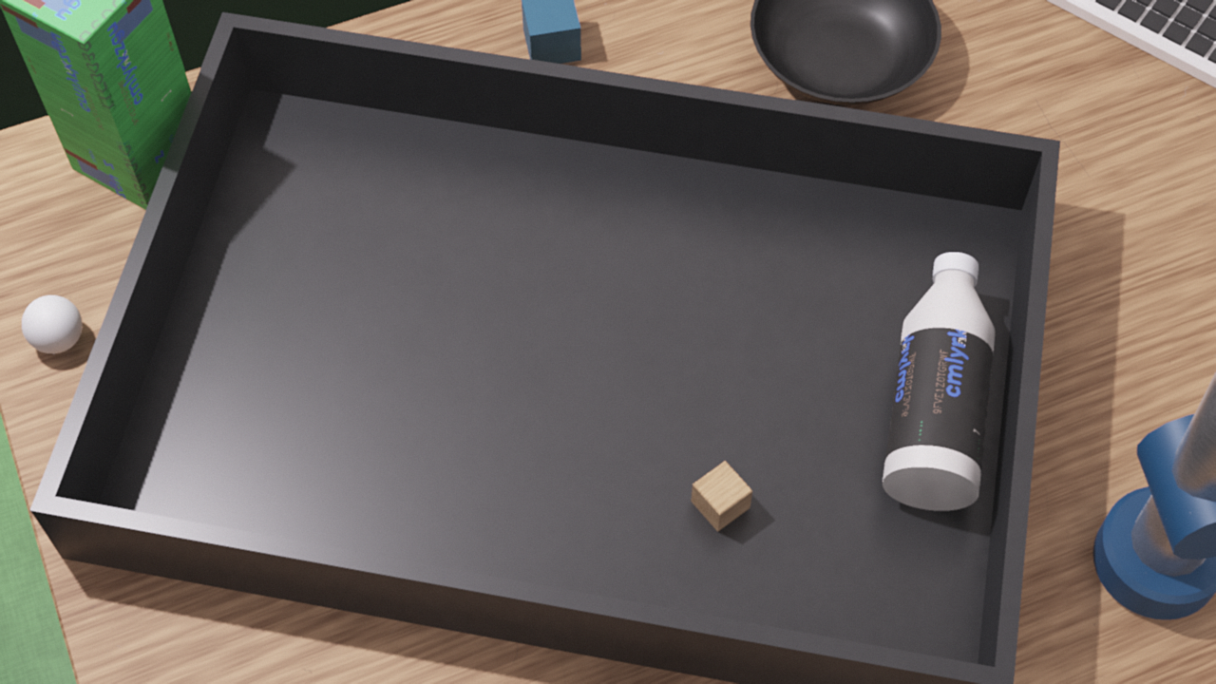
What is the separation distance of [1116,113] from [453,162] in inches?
19.47

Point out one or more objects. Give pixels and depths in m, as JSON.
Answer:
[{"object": "block", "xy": [552, 30], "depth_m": 1.347}]

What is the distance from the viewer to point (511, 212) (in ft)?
4.29

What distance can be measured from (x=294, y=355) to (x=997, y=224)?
1.661 feet

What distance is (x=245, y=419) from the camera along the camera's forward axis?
4.020 ft

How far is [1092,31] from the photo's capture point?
4.576 ft

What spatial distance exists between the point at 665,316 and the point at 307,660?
33.9 cm

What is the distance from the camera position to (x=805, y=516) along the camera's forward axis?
118.9cm

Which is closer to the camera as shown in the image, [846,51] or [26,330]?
[26,330]

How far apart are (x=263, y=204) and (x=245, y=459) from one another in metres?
0.20

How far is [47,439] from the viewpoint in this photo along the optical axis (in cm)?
122.1

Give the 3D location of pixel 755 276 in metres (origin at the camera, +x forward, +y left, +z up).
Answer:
(1.281, -0.104, 0.046)

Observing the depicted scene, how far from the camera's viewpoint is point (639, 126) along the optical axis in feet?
4.30

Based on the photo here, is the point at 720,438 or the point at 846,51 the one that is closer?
the point at 720,438

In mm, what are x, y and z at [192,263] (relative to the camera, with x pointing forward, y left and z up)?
(1287, 294, 55)

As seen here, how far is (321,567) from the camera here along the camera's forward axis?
1.10m

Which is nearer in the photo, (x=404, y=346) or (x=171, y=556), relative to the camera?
(x=171, y=556)

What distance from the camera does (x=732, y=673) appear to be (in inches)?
44.14
